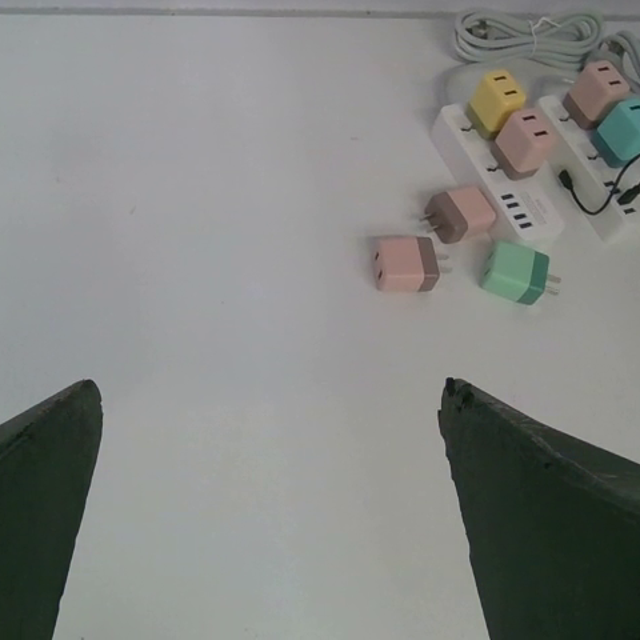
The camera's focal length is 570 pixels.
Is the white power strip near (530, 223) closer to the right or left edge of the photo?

right

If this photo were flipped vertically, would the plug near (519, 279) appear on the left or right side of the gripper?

right

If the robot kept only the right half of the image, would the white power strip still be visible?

yes

